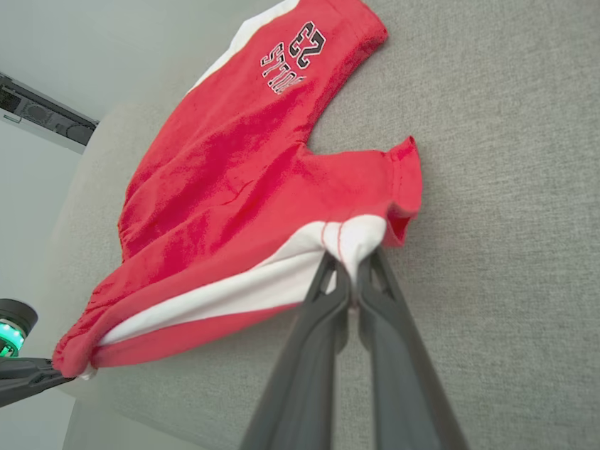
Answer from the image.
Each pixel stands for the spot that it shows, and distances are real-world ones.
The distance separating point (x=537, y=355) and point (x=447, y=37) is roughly 0.196 m.
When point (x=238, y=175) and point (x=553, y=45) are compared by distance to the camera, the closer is point (x=553, y=45).
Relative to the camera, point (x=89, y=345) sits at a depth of 0.278 m.
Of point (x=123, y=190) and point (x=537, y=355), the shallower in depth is point (x=537, y=355).
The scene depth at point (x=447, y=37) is 0.218 m.
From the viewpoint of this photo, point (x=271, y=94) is 0.299 m away.
